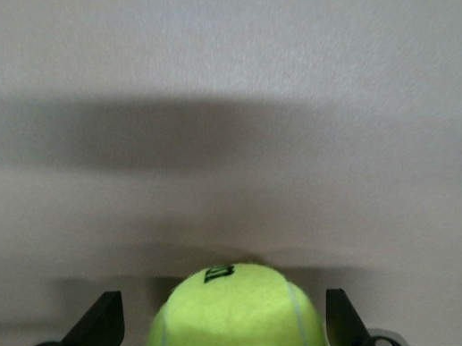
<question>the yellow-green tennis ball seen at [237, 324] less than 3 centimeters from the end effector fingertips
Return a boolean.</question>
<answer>False</answer>
